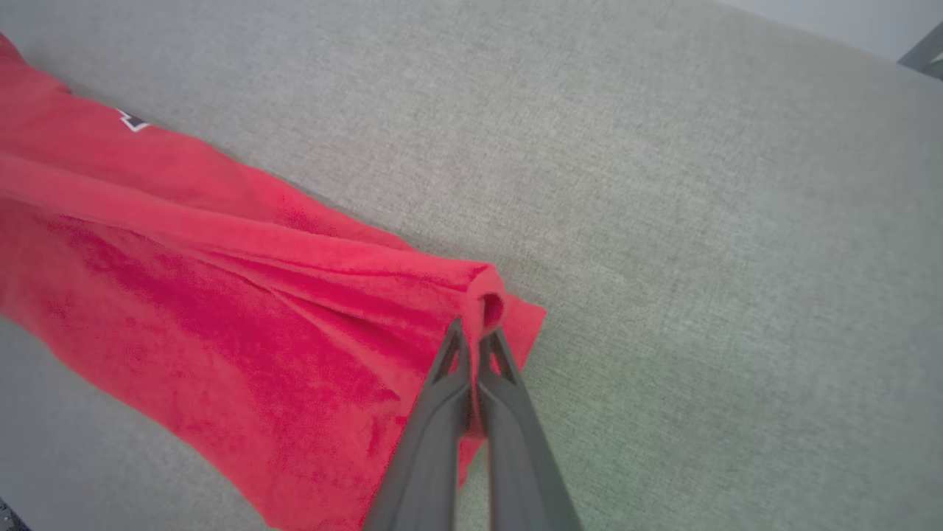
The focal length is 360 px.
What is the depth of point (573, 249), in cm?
17.5
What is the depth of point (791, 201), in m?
0.182
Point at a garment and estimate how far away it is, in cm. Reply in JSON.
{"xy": [247, 312], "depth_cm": 16.7}
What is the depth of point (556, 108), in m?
0.201
